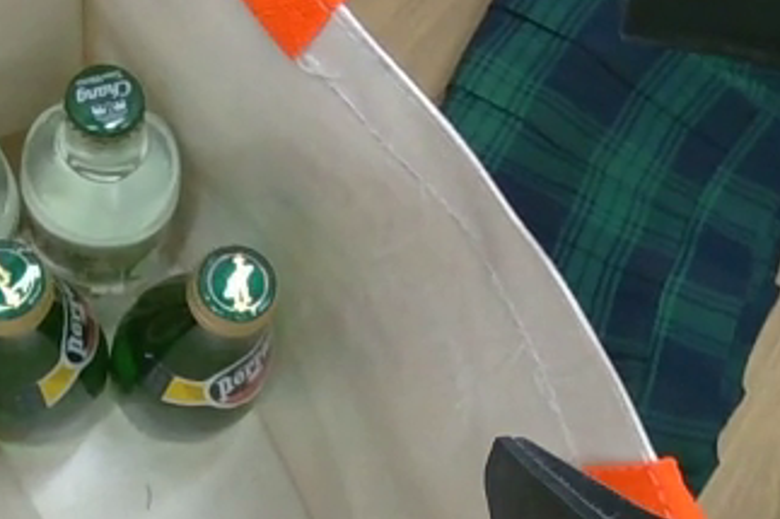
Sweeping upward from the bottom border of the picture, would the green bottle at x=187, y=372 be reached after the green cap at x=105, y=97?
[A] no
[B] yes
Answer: A
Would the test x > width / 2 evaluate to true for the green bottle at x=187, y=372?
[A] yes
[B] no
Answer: B
